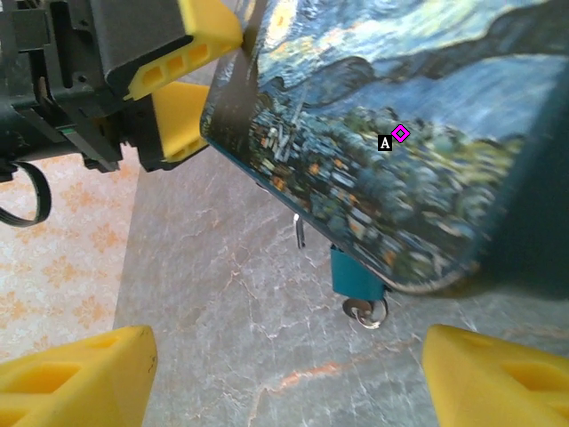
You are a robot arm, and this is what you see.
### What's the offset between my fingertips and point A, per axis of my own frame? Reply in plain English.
It needs 25 mm right, 54 mm up and 9 mm forward.

